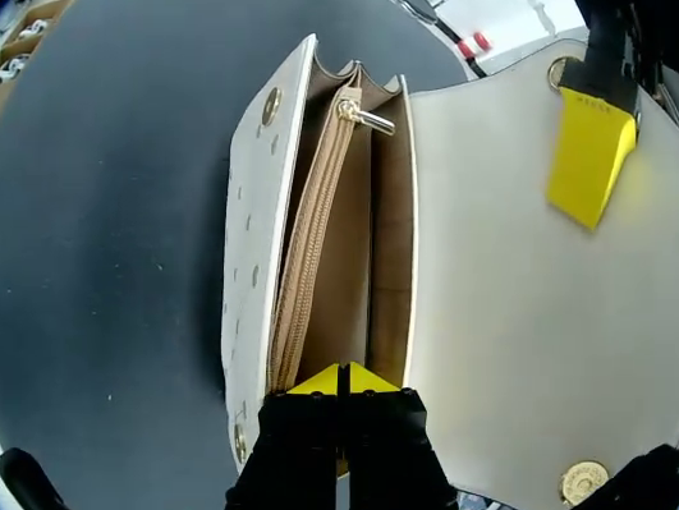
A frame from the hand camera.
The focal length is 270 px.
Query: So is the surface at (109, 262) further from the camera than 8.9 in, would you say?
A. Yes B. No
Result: B
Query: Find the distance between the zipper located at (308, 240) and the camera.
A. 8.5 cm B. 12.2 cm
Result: A
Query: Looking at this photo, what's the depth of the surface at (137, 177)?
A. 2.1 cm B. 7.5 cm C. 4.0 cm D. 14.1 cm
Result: D
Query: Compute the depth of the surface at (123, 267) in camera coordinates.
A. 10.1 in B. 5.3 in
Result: B
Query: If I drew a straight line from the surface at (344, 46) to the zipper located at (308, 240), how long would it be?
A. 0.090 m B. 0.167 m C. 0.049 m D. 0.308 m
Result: D
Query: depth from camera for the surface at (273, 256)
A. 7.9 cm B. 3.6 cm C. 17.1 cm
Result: A
